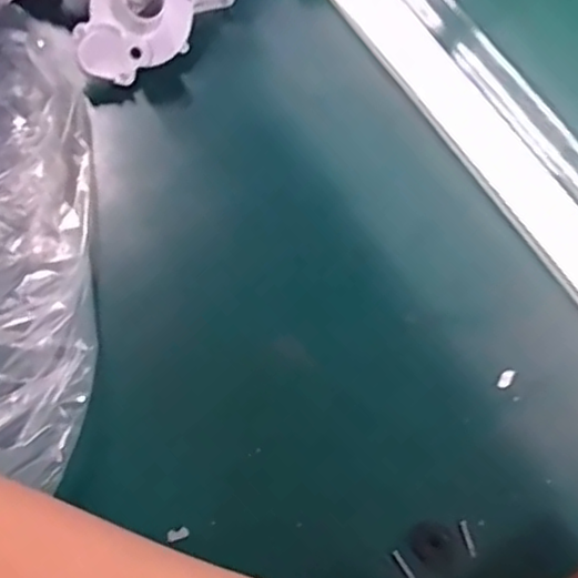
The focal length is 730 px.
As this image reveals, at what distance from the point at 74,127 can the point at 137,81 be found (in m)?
0.06

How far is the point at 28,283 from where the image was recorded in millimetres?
401

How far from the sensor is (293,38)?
1.733 ft

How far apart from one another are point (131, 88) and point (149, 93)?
0.039ft

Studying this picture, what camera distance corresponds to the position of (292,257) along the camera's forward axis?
446mm

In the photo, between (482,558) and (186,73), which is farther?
(186,73)

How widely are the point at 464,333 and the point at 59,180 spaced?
253 mm

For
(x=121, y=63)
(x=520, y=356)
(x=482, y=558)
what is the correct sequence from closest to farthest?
(x=482, y=558) < (x=520, y=356) < (x=121, y=63)

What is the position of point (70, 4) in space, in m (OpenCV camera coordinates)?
(-0.150, -0.193, 0.512)

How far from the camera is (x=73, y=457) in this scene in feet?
1.21

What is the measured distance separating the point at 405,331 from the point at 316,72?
198 millimetres

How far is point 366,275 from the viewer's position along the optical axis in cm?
44.3

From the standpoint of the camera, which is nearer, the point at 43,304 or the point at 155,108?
the point at 43,304

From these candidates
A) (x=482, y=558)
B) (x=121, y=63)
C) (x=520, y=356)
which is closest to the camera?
(x=482, y=558)

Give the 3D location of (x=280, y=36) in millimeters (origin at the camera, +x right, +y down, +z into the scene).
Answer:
(-8, -170, 524)

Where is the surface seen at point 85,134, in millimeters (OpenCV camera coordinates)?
(-125, -94, 451)

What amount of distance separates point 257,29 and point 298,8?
0.04 meters

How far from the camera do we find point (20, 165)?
424mm

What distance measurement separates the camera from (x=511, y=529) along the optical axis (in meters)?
0.38

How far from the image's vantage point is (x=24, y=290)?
40.0cm

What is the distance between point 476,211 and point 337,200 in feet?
0.28

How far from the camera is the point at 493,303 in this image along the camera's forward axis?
442 mm

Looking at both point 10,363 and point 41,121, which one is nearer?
point 10,363
